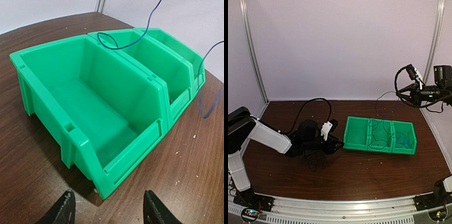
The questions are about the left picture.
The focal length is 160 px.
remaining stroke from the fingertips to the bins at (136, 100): 5 in
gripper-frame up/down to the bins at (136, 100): 1 in up
